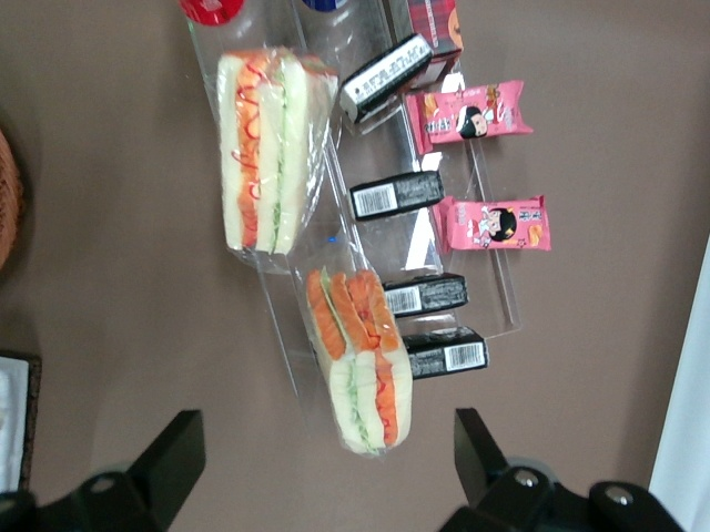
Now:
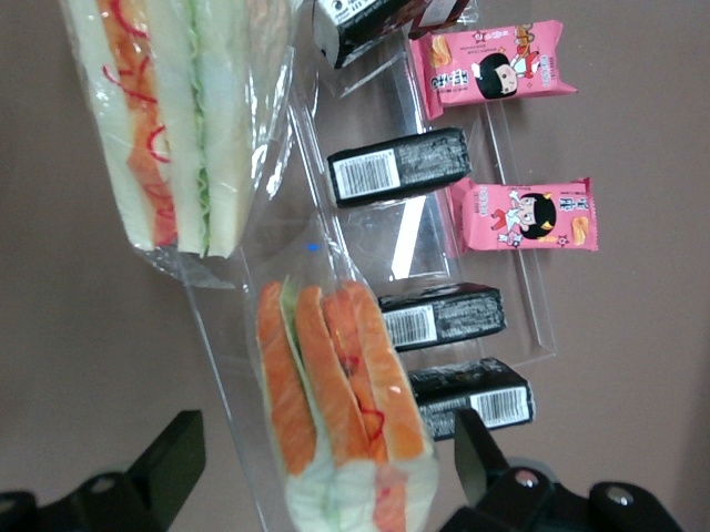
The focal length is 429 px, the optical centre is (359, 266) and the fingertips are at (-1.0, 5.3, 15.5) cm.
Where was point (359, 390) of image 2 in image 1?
[368, 326]
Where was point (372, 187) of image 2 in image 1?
[378, 208]
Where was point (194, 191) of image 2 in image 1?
[271, 214]
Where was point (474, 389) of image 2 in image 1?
[447, 344]
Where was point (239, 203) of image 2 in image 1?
[296, 223]
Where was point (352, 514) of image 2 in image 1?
[364, 393]
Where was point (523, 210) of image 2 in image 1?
[491, 220]
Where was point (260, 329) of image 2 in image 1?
[309, 297]
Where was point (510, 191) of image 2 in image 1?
[482, 206]
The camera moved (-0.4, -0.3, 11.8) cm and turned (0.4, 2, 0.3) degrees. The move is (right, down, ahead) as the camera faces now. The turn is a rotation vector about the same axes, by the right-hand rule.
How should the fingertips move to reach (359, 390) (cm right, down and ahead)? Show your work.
Match in image 1: (368, 326)
Lens distortion: small
Corrected for the turn = (368, 326) rotated by (-0.4, -2, -0.3) degrees = (353, 329)
Shift in y = 329 − 390 = -61 px
Pixels from centre = 329 − 266 = 63 px
Depth = (focal length × move down − pixels from centre × move ahead) / shift = (429 × (-0.3) − 63 × 11.8) / (-61) = (-128.7 − 743.4) / (-61) = -872.1 / (-61) = 14.3 cm
Right of the camera = (x − centre x) × depth / focal length = (359 − 359) × 14.3 / 429 = 0.0 cm
Down from the camera = (y − centre y) × depth / focal length = (390 − 266) × 14.3 / 429 = 4.1 cm
From the fingertips = (right, down, depth) − fingertips = (0.0, 4.1, 14.3) − (-1.0, 5.3, 15.5) = (1.0, -1.2, -1.2) cm
Between the fingers? maybe
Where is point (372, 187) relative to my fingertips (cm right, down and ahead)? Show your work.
Match in image 1: (378, 208)
Lens distortion: small, but the point shifts too little to triangulate reliably
Depth by eye ≈ 22.2 cm
Right of the camera = (x − centre x) × depth / focal length = (372 − 359) × 22.2 / 429 = 0.7 cm
Down from the camera = (y − centre y) × depth / focal length = (187 − 266) × 22.2 / 429 = -4.1 cm
From the fingertips = (right, down, depth) − fingertips = (0.7, -4.1, 22.2) − (-1.0, 5.3, 15.5) = (1.7, -9.4, 6.7) cm
Between the fingers? no
